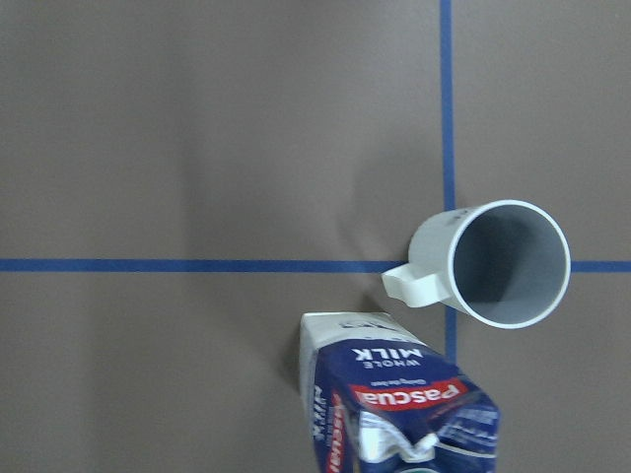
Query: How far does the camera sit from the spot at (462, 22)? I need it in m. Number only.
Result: 0.392
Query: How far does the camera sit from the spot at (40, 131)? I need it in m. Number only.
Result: 0.357
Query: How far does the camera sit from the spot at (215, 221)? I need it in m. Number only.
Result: 0.372
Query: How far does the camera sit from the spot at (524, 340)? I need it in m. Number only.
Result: 0.401
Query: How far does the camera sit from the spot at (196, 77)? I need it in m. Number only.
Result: 0.369
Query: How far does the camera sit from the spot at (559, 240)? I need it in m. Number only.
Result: 0.301
